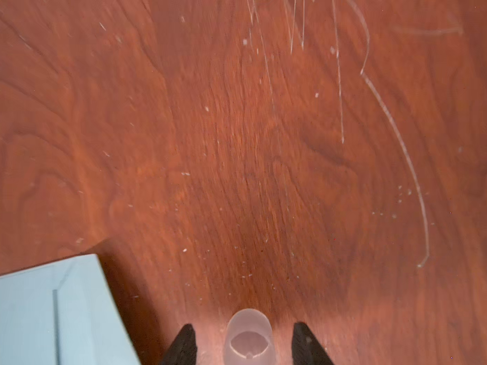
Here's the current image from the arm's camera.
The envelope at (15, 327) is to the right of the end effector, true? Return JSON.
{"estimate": false}

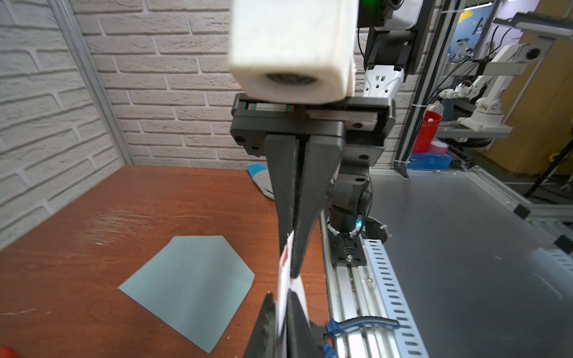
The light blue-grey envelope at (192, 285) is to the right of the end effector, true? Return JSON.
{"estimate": false}

